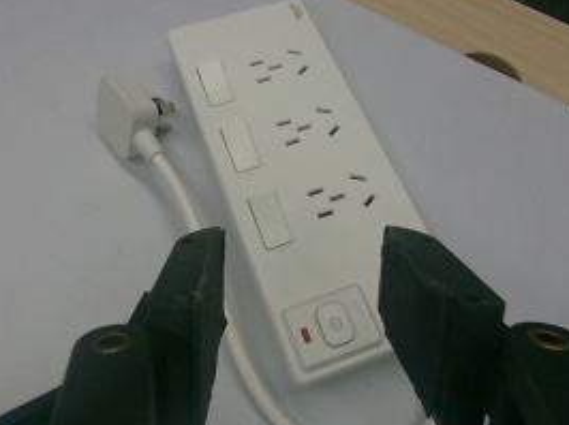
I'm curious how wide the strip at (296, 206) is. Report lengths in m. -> 0.084 m
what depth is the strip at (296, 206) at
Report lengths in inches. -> 8.9 in
